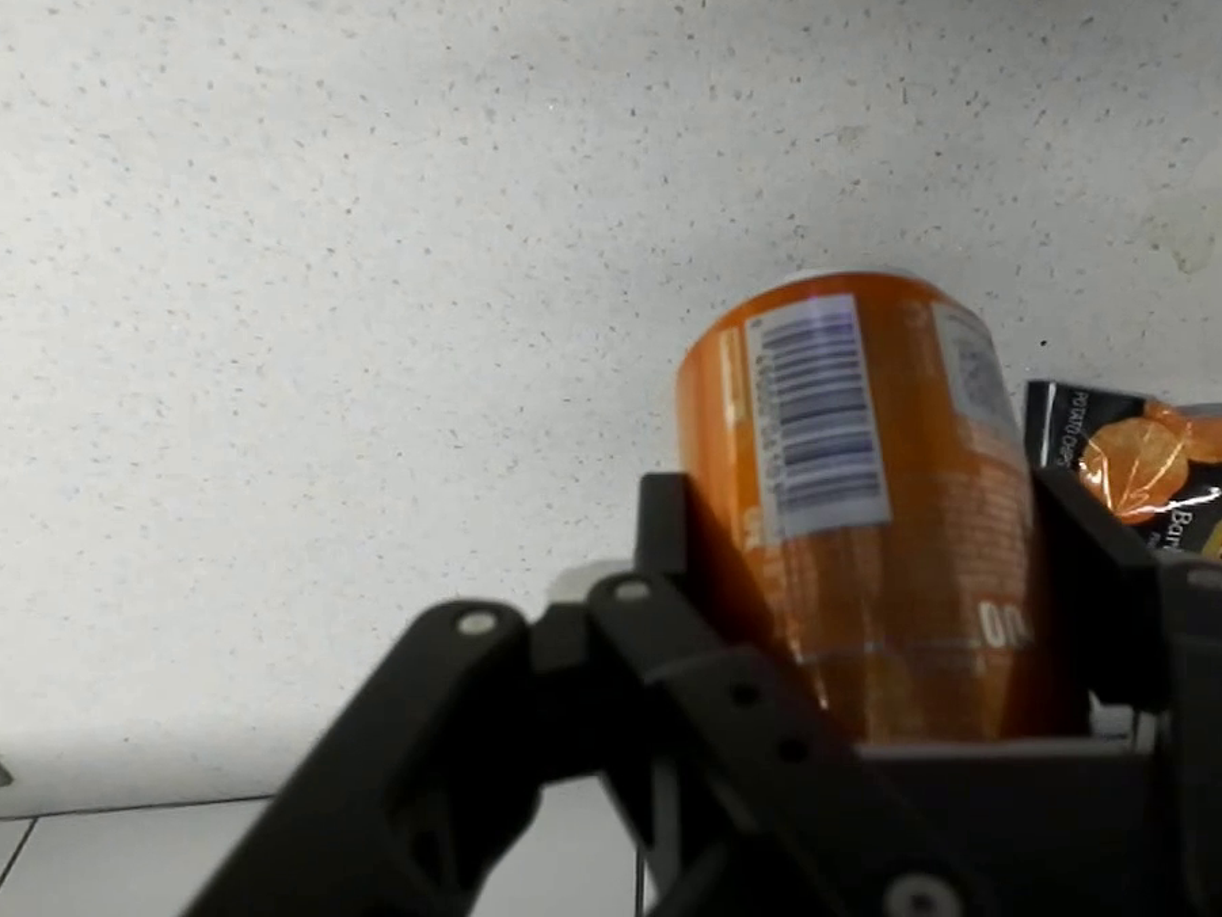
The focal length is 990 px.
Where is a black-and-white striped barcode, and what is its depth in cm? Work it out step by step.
Location: (819, 457)
Edge pixels: (755, 427), (873, 407)
Apparent span = √((873 − 755)² + (427 − 407)²) = 120 px
Physical span ≈ 1.7 cm
Depth = focal length × physical span / apparent span = 990 × 1.7 / 120 = 14.0 cm
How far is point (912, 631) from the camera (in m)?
0.12
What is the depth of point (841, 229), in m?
0.39
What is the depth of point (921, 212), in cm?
38.9
